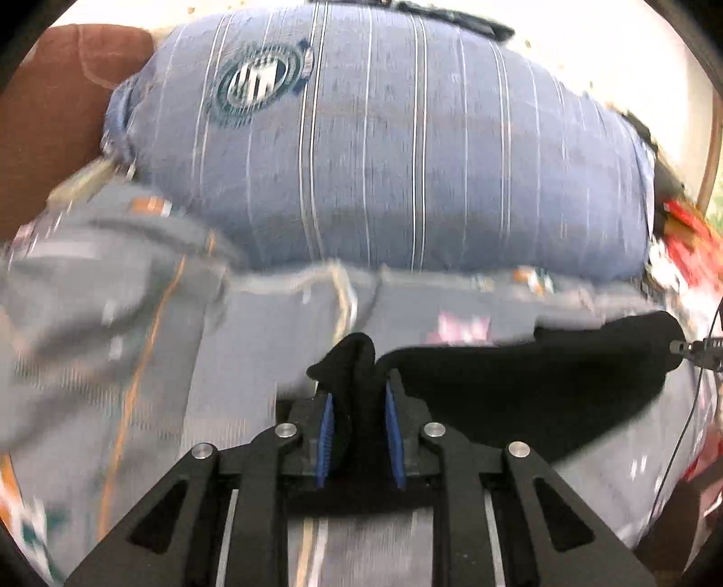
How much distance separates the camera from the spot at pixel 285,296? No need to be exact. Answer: about 34cm
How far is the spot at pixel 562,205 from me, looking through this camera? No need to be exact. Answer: about 40cm
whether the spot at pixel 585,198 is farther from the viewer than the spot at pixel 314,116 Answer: yes
